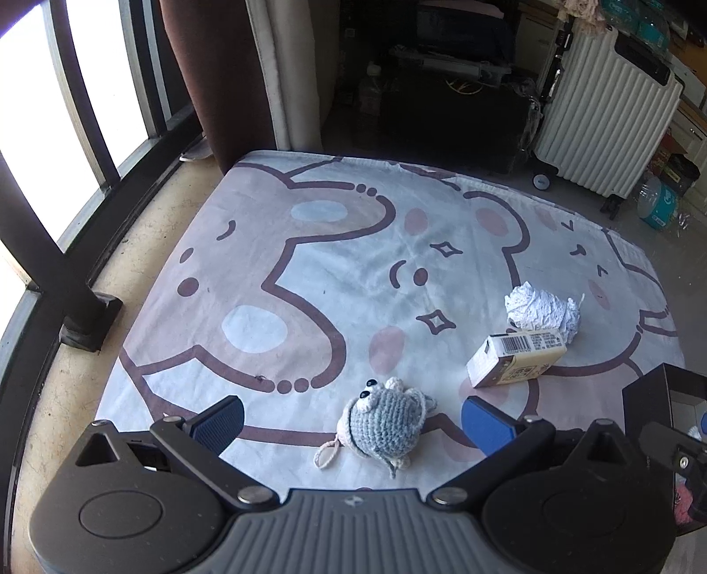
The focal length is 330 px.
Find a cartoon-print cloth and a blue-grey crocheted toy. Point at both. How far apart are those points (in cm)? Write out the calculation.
Cartoon-print cloth: pixel (317, 276), depth ≈ 32.4 cm
Blue-grey crocheted toy: pixel (381, 423), depth ≈ 20.2 cm
Offset in the image plane ≈ 12.2 cm
Depth offset = 32.4 − 20.2 = 12.2 cm
Total distance = √(offset in the image plane² + depth offset²) = √(12.2² + 12.2²) = 17.3 cm
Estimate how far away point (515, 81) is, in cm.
64.9
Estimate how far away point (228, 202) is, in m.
0.385
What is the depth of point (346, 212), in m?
0.377
